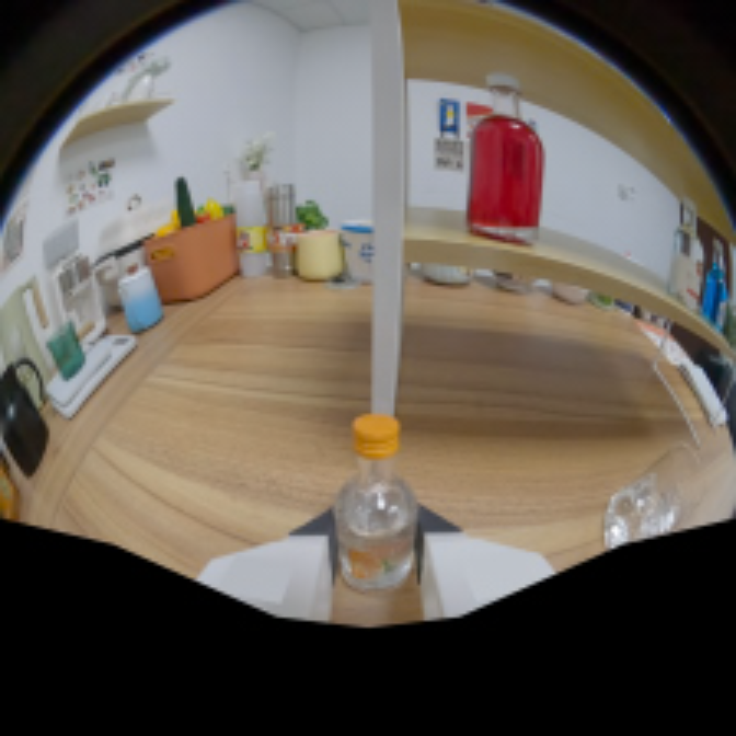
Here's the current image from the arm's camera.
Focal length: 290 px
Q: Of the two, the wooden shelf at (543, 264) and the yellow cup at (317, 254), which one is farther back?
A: The yellow cup
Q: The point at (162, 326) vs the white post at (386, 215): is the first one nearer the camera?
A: No
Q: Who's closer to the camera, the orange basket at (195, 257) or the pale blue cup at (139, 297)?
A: The pale blue cup
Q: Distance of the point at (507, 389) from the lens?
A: 27.2cm
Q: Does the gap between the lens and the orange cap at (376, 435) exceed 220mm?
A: No
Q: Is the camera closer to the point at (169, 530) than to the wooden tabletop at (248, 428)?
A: Yes
